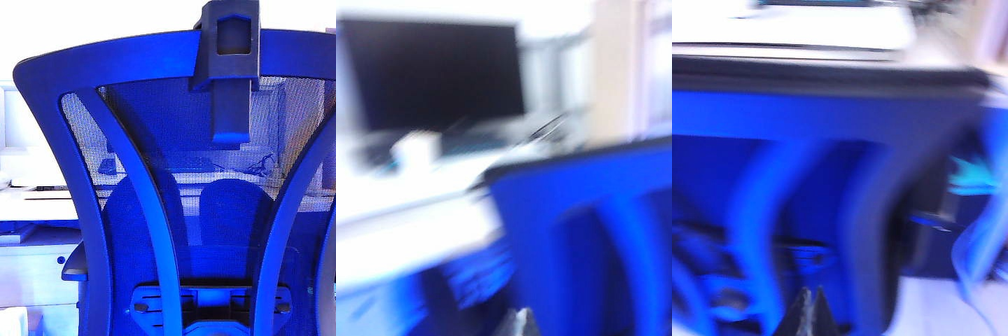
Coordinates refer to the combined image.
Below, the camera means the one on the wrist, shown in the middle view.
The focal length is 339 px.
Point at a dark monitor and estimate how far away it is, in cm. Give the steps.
Position in the image: (429, 71)
Edge pixels: (352, 74), (520, 74)
Size in pixels = 520 - 352 = 168 px
True size ≈ 49.0 cm
Depth = focal length × true size / size in pixels = 339 × 49.0 / 168 = 98.9 cm
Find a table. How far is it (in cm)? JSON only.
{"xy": [384, 240], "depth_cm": 65.2}
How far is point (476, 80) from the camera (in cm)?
108.1
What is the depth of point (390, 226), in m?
0.709
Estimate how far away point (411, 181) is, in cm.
84.7
